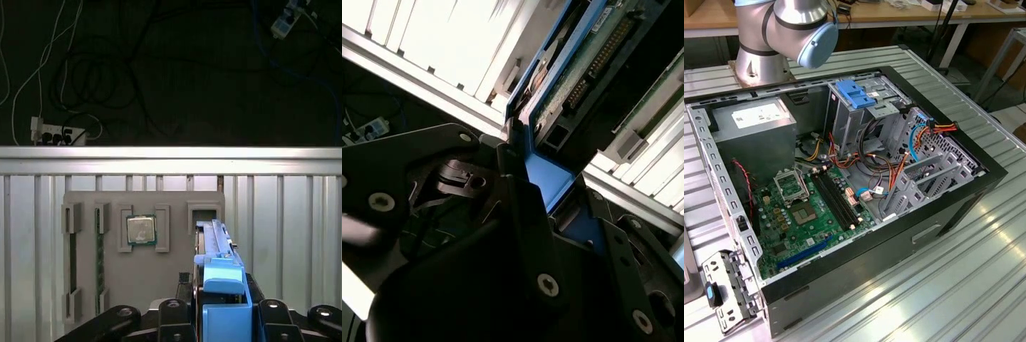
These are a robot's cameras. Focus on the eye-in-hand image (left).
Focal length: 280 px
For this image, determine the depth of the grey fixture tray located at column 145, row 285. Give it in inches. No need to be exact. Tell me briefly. Roughly 14 inches.
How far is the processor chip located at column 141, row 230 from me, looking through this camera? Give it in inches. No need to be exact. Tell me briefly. The processor chip located at column 141, row 230 sits about 14 inches away.
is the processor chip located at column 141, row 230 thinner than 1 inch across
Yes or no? No.
